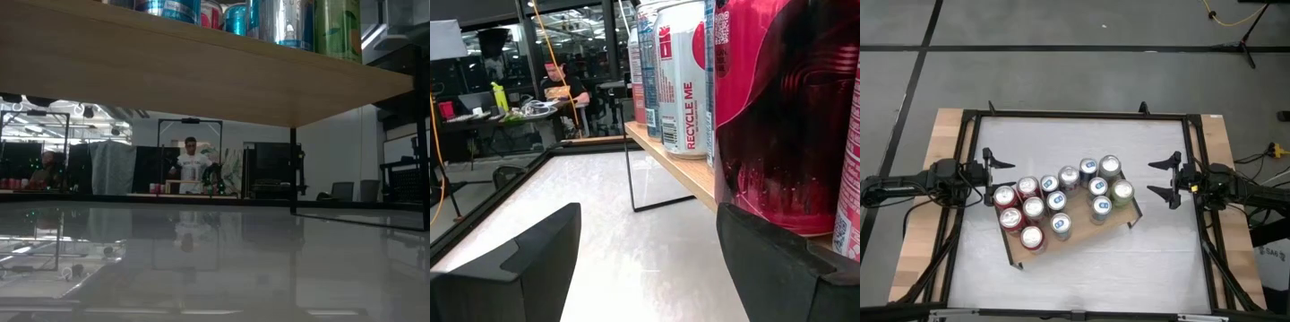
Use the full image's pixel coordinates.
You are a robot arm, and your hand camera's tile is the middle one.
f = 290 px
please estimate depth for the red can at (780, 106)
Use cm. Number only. 12.3
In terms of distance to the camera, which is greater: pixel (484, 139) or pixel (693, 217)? pixel (484, 139)
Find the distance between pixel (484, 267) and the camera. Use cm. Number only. 5.7
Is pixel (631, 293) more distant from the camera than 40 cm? No
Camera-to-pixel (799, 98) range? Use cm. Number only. 11.9
